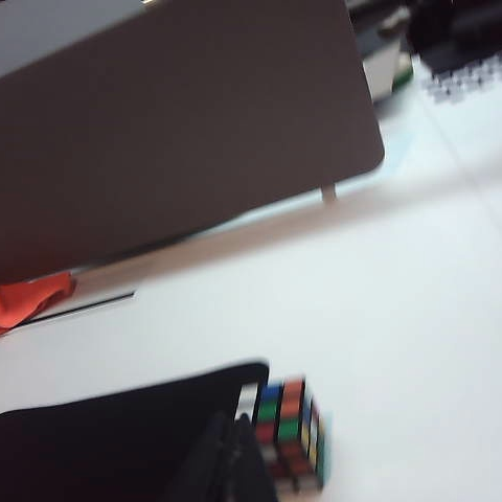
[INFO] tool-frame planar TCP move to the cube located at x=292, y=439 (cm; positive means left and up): [-1.5, -20.8]
